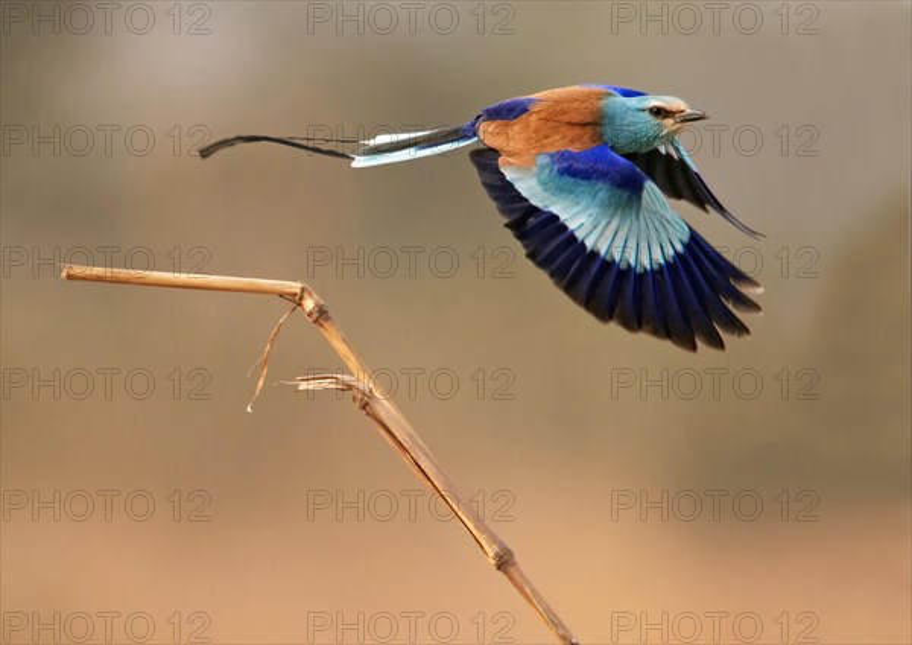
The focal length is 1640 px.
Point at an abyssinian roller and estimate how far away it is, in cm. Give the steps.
Position in the image: (592, 204)
Opposite edges: (222, 140), (756, 286)
Size in the image = √((756 − 222)² + (286 − 140)²) = 554 px
Actual size ≈ 43.0 cm
Depth = focal length × actual size ÷ size in the image = 1640 × 43.0 ÷ 554 = 127.3 cm
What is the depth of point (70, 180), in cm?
152.0
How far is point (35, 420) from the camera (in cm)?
152.4
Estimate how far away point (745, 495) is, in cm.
150.8
